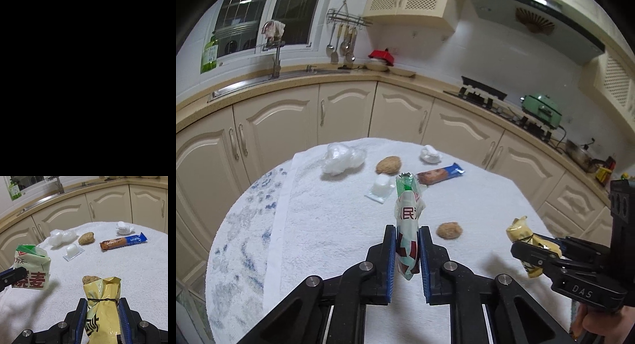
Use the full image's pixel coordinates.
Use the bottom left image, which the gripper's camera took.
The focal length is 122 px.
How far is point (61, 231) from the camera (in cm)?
33.0
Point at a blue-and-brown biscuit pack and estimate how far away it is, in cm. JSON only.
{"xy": [123, 242], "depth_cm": 27.7}
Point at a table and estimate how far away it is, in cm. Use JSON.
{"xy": [164, 288], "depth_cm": 18.1}
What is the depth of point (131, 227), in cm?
31.9
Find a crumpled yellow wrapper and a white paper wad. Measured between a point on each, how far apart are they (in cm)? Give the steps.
Crumpled yellow wrapper: at (102, 318), depth ≈ 10.0 cm
White paper wad: at (123, 227), depth ≈ 30.4 cm
Offset across the image ≈ 16.5 cm
Depth offset = 30.4 - 10.0 = 20.4 cm
Straight-line distance = √(offset across the image² + depth offset²) = √(16.5² + 20.4²) = 26.2 cm
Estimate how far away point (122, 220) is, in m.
1.101
